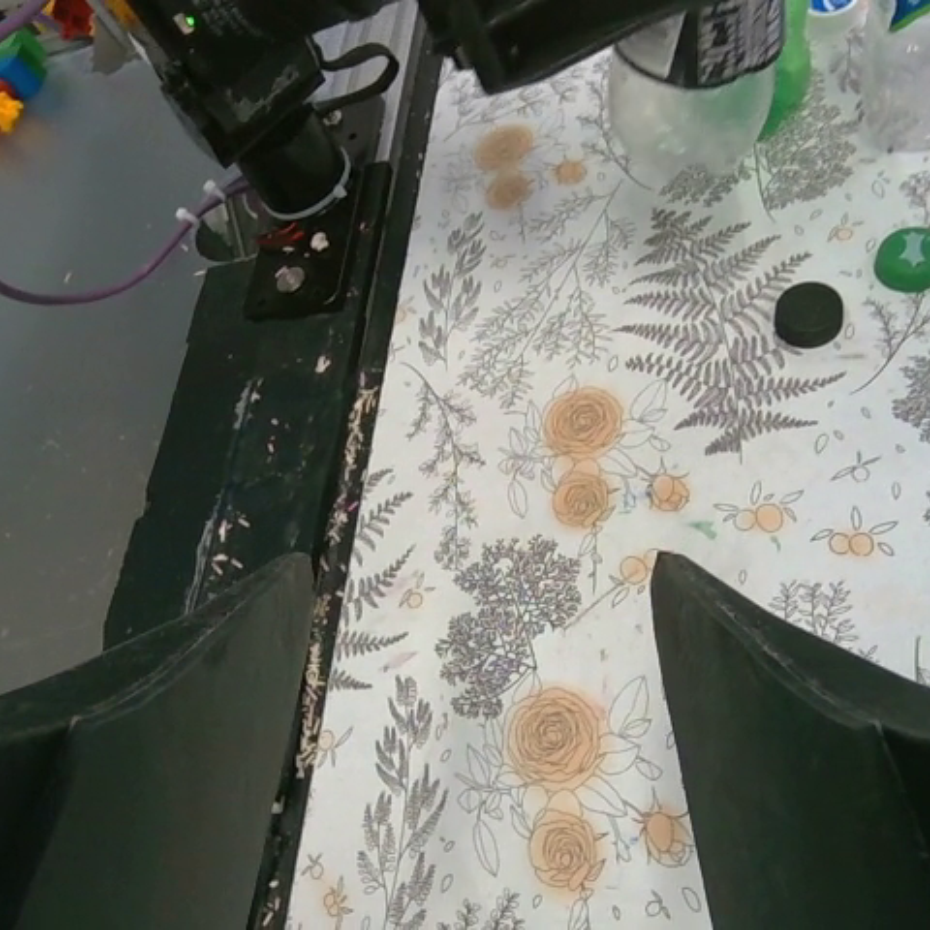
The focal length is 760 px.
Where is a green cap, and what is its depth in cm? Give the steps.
Pixel: (913, 258)
Opposite edges: (912, 227), (912, 293)
Span in pixels = 293 − 227 = 66 px
Physical span ≈ 3.0 cm
Depth = focal length × physical span / span in pixels = 760 × 3.0 / 66 = 34.5 cm
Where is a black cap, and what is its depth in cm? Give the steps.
Pixel: (812, 312)
Opposite edges: (774, 314), (843, 314)
Span in pixels = 843 − 774 = 69 px
Physical span ≈ 3.0 cm
Depth = focal length × physical span / span in pixels = 760 × 3.0 / 69 = 33.0 cm
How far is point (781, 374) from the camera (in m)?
0.348
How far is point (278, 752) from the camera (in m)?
0.126
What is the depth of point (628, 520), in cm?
33.9
